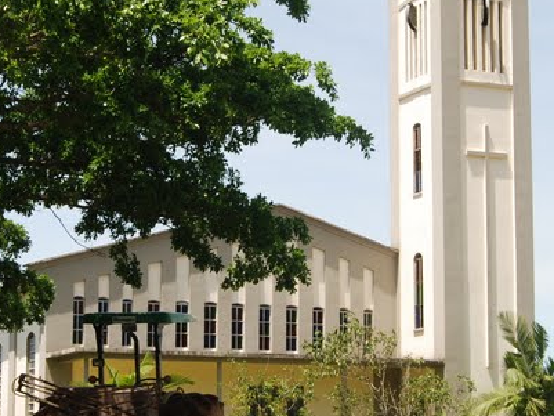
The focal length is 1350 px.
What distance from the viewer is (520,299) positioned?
44945mm

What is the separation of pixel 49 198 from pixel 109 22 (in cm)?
413

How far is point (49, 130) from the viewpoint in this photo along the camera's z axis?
54.4 feet

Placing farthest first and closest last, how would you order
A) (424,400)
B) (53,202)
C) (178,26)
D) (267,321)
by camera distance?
(267,321) → (424,400) → (53,202) → (178,26)

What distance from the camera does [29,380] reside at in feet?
68.9

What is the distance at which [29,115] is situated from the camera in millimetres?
16398

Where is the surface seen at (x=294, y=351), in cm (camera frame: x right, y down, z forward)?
(57, 465, 4377)

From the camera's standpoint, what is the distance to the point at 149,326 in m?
20.3

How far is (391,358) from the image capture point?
4050cm

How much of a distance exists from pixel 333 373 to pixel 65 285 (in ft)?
41.9

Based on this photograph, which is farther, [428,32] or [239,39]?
[428,32]

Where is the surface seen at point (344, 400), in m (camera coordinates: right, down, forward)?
(1.53, 4.37, 30.81)

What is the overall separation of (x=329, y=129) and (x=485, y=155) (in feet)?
91.1

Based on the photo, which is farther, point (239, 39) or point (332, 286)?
point (332, 286)

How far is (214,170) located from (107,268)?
24.2 m

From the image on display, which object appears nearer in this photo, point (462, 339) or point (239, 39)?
point (239, 39)

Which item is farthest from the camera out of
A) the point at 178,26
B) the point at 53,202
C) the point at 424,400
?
the point at 424,400

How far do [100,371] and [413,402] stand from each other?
33.4ft

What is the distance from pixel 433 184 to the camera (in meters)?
44.7

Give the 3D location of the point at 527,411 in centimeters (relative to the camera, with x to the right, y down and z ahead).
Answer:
(785, 638, 4279)

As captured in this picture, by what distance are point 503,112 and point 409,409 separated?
19978mm

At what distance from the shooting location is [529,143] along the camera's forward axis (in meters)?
45.7

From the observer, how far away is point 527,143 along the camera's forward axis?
45678 millimetres
